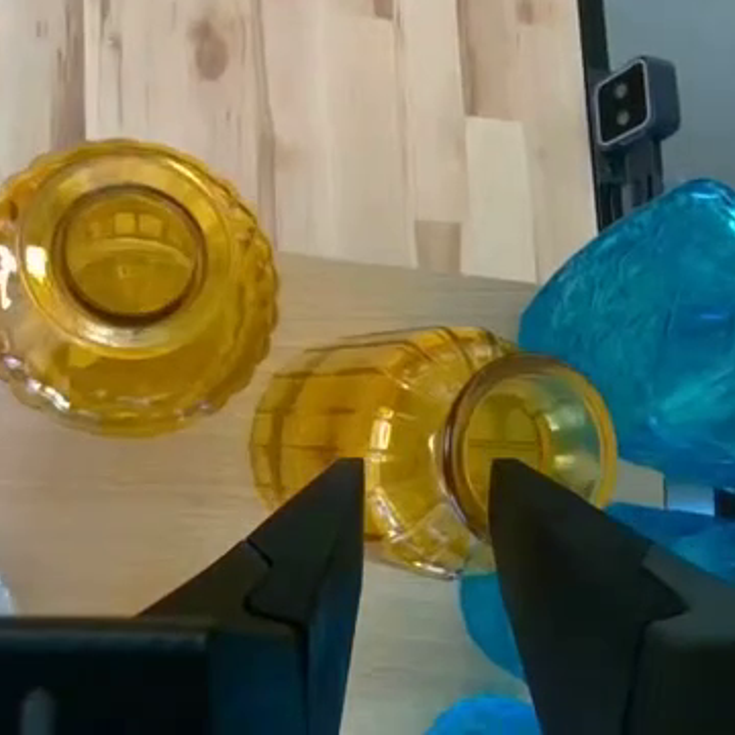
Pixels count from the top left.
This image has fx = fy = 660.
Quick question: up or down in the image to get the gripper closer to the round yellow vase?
up

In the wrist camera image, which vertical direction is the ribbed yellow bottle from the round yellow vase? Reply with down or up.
down

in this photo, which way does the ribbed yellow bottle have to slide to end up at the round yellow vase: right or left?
left

